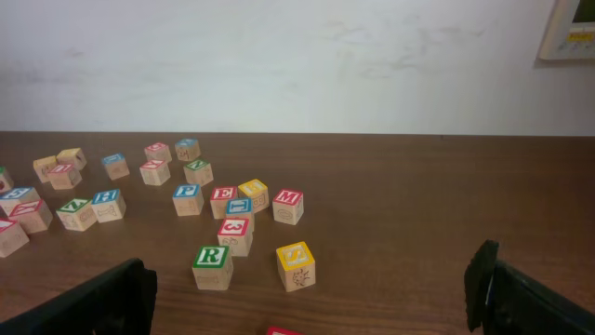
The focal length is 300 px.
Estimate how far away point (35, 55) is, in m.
0.629
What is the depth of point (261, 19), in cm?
53.8
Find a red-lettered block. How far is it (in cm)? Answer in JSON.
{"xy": [32, 214], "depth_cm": 38.0}
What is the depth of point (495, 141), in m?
0.563
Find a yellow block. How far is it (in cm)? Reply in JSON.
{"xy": [294, 254], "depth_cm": 29.4}
